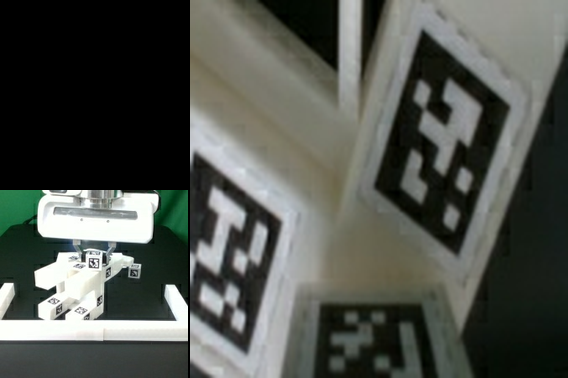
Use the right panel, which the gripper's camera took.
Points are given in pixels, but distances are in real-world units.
how far pixel (434, 48) from pixel (334, 216)
No need to be exact.
about 3 centimetres
Please verify whether the lens is less than 7 centimetres from pixel (453, 285).
no
Please compute the straight-line distance between the chair located at (219, 249) and pixel (354, 136). No need to be exact.
about 3 centimetres
